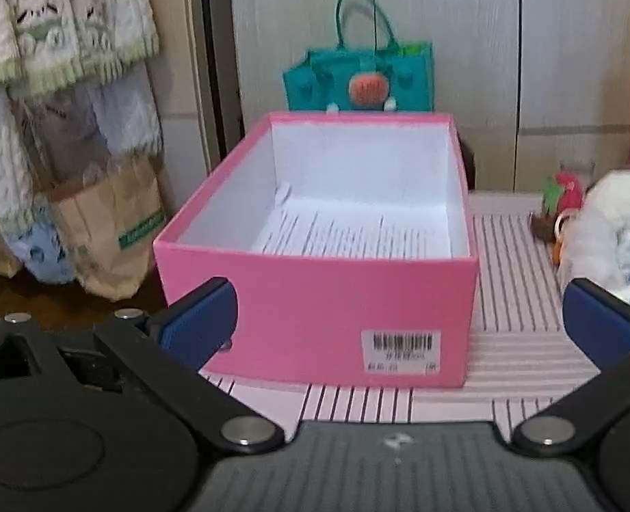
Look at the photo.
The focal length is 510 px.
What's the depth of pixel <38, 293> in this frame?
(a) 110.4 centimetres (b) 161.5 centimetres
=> b
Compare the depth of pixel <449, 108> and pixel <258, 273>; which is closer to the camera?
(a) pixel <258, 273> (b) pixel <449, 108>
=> a
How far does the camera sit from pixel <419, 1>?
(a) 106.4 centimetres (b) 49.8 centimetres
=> a
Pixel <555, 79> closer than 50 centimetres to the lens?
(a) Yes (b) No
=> b
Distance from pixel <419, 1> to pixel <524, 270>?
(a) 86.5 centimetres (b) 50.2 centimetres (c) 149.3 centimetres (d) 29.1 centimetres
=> a
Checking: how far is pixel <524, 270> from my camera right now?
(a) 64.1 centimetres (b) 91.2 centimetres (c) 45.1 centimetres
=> c
